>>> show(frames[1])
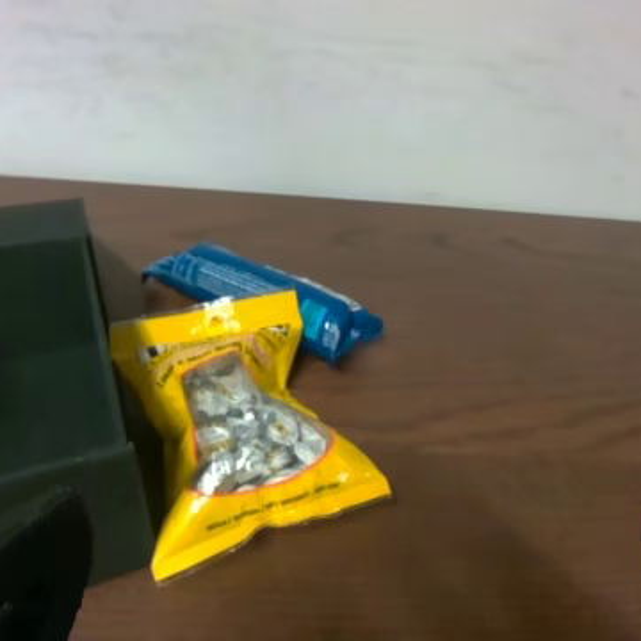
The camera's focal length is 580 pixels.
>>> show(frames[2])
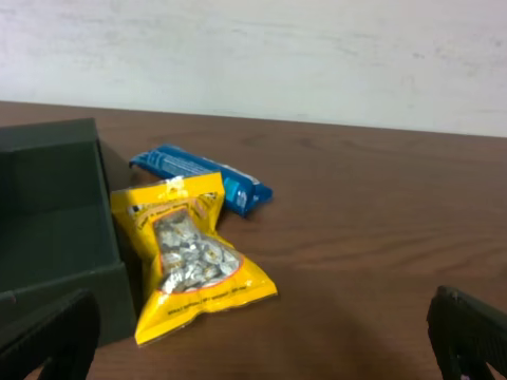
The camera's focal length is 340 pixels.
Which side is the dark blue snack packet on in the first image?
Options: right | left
left
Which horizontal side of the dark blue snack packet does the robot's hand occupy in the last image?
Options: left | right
right
